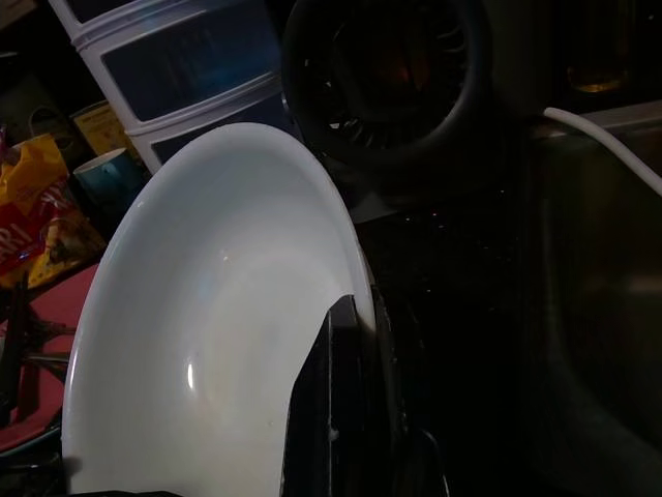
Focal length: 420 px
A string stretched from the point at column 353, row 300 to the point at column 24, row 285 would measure 0.413 meters.
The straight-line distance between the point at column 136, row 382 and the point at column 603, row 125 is 0.421 meters.
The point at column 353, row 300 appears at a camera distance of 0.093 meters.
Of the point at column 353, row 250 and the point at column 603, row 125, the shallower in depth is the point at column 353, row 250.
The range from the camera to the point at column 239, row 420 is 0.157 meters.
